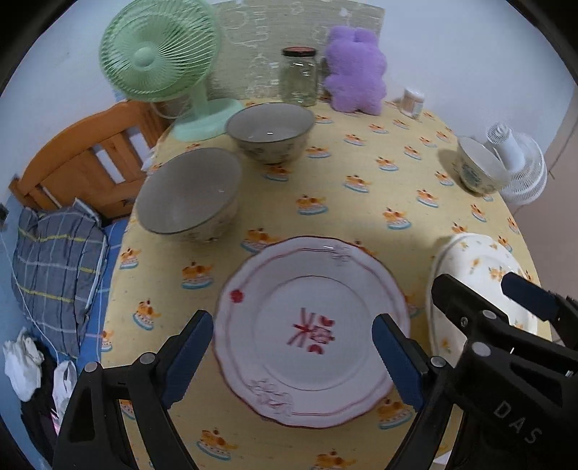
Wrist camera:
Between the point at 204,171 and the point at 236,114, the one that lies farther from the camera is the point at 236,114.
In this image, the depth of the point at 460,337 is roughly 15.9 cm.
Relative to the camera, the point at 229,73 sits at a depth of 38.9 cm.
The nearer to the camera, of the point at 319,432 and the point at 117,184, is the point at 319,432.
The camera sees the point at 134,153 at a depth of 50.9 cm.
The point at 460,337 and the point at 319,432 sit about 16.3 cm from each other.
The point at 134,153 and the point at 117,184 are 18.1 cm apart.
